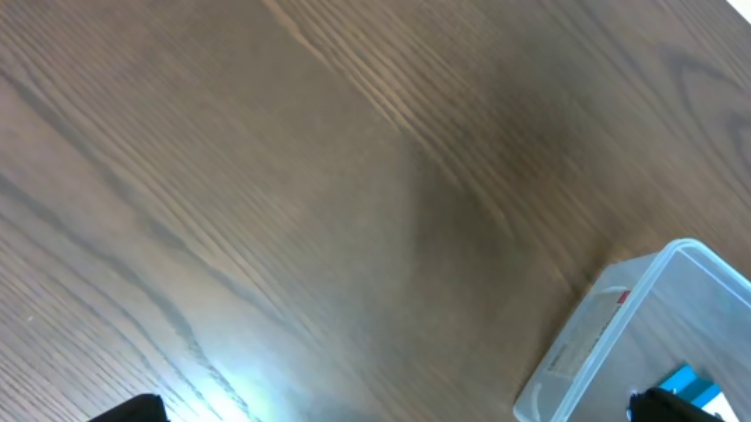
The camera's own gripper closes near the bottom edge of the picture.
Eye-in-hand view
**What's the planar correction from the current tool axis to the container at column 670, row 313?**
right by 236 millimeters; down by 162 millimeters

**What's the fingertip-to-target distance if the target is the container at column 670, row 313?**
399 millimeters

